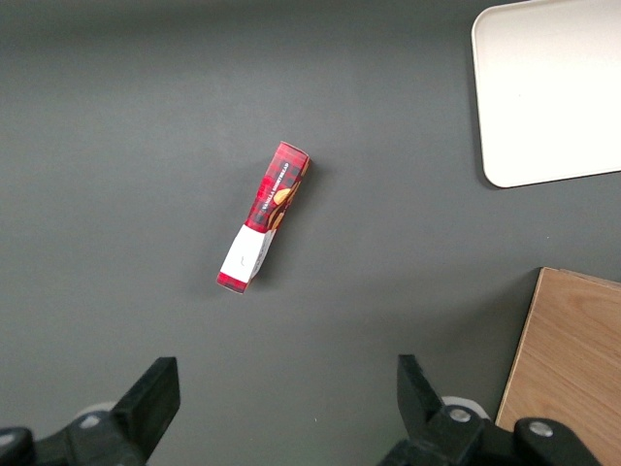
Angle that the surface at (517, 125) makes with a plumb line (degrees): 90
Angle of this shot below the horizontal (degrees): 83
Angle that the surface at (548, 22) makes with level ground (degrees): 0
